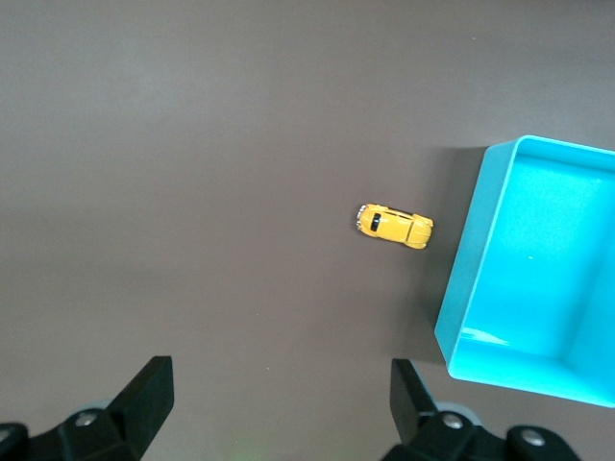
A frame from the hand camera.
the yellow beetle car at (379, 221) gripper-relative location	Right 109 mm, up 34 mm, forward 353 mm.
